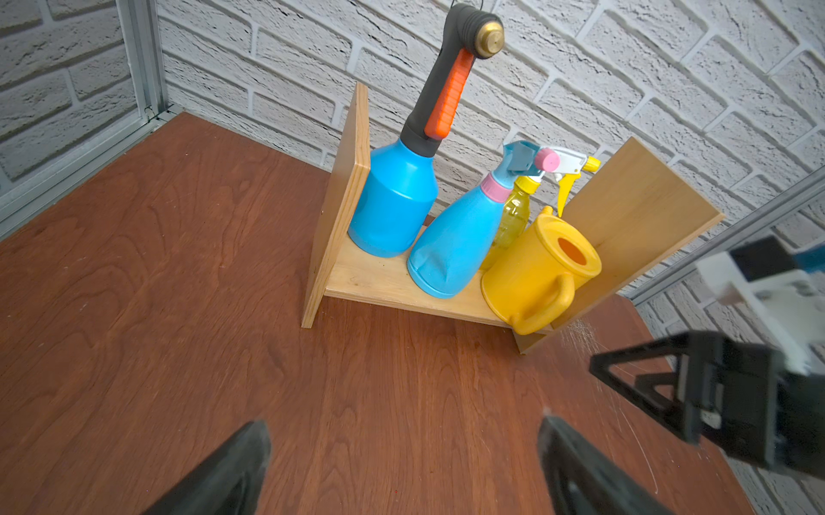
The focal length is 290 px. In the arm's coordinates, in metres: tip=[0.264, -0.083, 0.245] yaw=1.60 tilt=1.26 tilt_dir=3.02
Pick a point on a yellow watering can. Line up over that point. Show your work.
Yellow watering can: pixel (531, 283)
Where the gripper would land: (292, 511)
Gap right in the image ≈ 0.208 m
Gap up in the image ≈ 0.200 m
Image right, in the arm's axes = (cos(yaw), sin(yaw)) = (cos(1.60), sin(1.60)) = (-0.029, 1.000)
Image up, in the arm's axes = (-sin(yaw), cos(yaw)) = (-1.000, -0.029)
Move = gap right × image right + gap up × image up = 0.208 × (-0.029, 1.000) + 0.200 × (-1.000, -0.029) = (-0.206, 0.202) m
Goal = tip + move = (0.264, -0.083) + (-0.206, 0.202) = (0.058, 0.119) m
Length of the move = √((-0.206)² + 0.202²) = 0.289 m
Lined up to begin with (within 0.02 m)? 0.289 ≥ 0.02, so no
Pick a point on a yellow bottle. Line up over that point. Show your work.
Yellow bottle: pixel (517, 206)
Where the gripper would land: (292, 511)
Gap right in the image ≈ 0.182 m
Gap up in the image ≈ 0.285 m
Image right, in the arm's axes = (cos(yaw), sin(yaw)) = (cos(1.60), sin(1.60)) = (-0.029, 1.000)
Image up, in the arm's axes = (-sin(yaw), cos(yaw)) = (-1.000, -0.029)
Move = gap right × image right + gap up × image up = 0.182 × (-0.029, 1.000) + 0.285 × (-1.000, -0.029) = (-0.290, 0.174) m
Goal = tip + move = (0.264, -0.083) + (-0.290, 0.174) = (-0.026, 0.091) m
Length of the move = √((-0.290)² + 0.174²) = 0.338 m
Lined up to begin with (within 0.02 m)? 0.338 ≥ 0.02, so no
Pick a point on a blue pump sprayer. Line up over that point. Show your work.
Blue pump sprayer: pixel (451, 247)
Where the gripper would land: (292, 511)
Gap right in the image ≈ 0.095 m
Gap up in the image ≈ 0.209 m
Image right, in the arm's axes = (cos(yaw), sin(yaw)) = (cos(1.60), sin(1.60)) = (-0.029, 1.000)
Image up, in the arm's axes = (-sin(yaw), cos(yaw)) = (-1.000, -0.029)
Move = gap right × image right + gap up × image up = 0.095 × (-0.029, 1.000) + 0.209 × (-1.000, -0.029) = (-0.212, 0.089) m
Goal = tip + move = (0.264, -0.083) + (-0.212, 0.089) = (0.052, 0.006) m
Length of the move = √((-0.212)² + 0.089²) = 0.230 m
Lined up to begin with (within 0.02 m)? 0.230 ≥ 0.02, so no
